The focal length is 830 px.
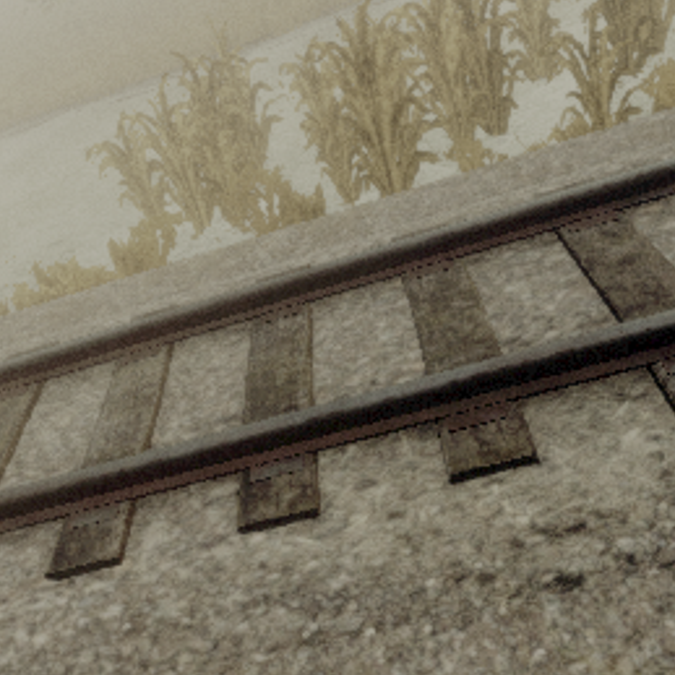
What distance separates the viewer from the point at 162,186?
9.11 m

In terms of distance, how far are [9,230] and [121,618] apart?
993 centimetres

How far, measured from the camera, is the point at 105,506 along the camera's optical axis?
13.9ft

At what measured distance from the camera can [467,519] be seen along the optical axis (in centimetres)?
355

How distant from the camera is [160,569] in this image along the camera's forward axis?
381cm

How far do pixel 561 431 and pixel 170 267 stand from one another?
4.31 m

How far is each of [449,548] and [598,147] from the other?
162 inches

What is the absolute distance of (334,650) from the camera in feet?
11.0

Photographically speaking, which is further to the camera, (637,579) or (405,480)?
(405,480)

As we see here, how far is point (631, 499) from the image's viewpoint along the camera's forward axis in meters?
3.43

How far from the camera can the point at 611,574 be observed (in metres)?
3.28

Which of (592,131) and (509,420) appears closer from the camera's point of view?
(509,420)

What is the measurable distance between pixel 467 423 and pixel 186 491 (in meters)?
1.47

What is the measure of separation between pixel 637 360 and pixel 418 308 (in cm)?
138

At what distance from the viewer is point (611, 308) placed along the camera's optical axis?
444cm

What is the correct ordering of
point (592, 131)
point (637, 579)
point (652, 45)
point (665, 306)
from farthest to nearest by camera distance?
point (652, 45), point (592, 131), point (665, 306), point (637, 579)

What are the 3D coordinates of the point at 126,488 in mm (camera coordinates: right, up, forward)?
(-1109, -788, 4261)

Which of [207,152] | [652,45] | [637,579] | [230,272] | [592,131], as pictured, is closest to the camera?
[637,579]

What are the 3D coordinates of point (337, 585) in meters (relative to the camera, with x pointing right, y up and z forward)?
(-0.01, -1.04, 3.51)

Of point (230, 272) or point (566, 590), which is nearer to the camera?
point (566, 590)

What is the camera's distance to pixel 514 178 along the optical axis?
6541mm

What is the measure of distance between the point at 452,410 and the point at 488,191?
9.57ft

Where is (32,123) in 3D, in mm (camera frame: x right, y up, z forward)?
(-6797, 4732, 17992)
